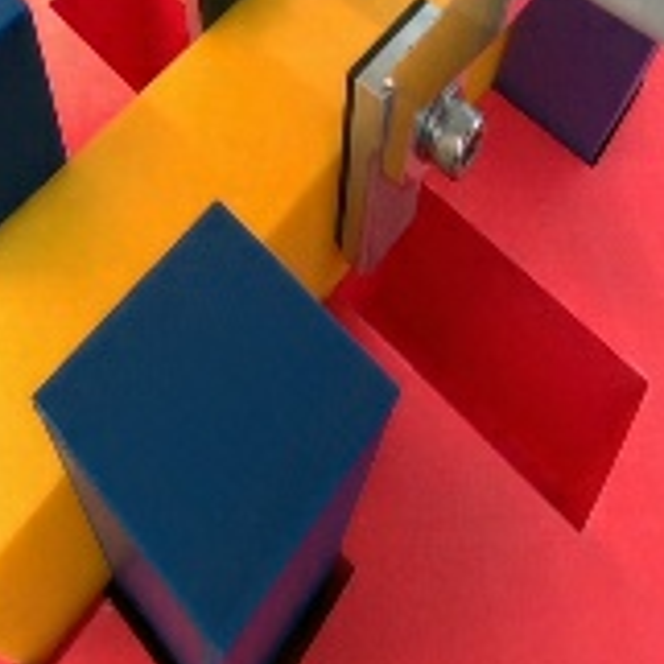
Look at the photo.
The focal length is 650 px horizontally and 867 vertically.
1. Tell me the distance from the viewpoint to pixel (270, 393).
3.0 inches
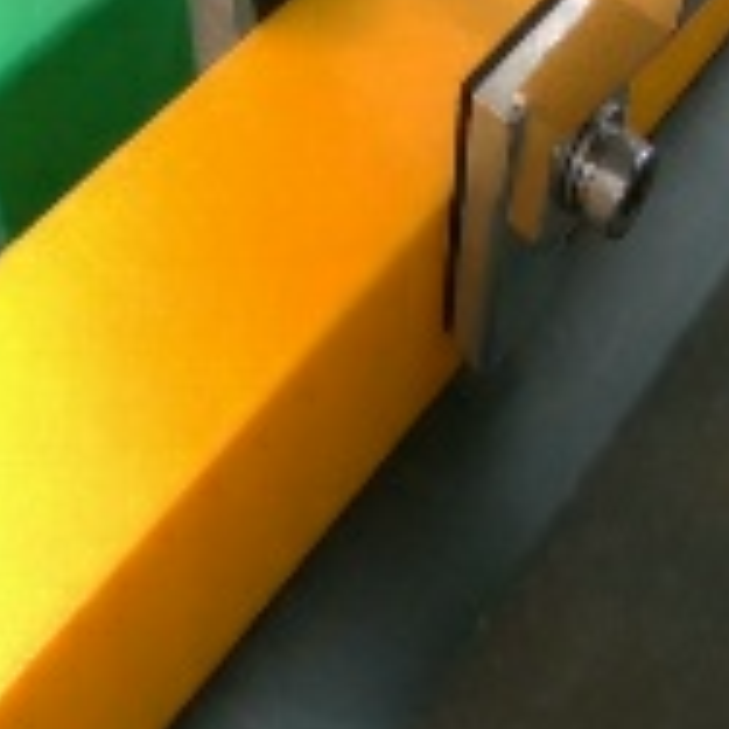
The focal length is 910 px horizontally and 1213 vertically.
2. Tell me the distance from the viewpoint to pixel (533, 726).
4.1 inches
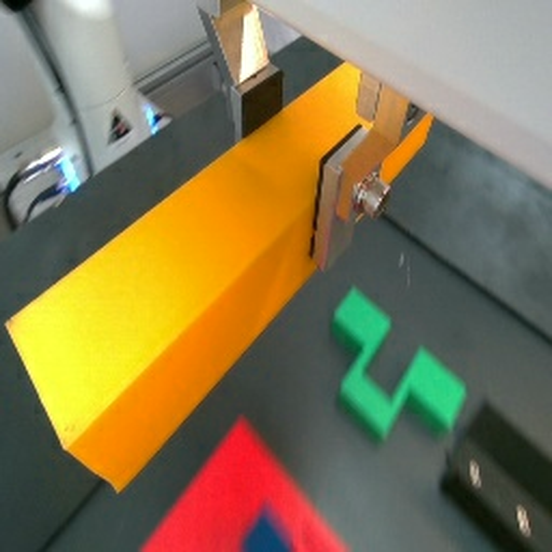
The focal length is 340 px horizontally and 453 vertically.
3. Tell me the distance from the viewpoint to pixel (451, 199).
19.9 inches
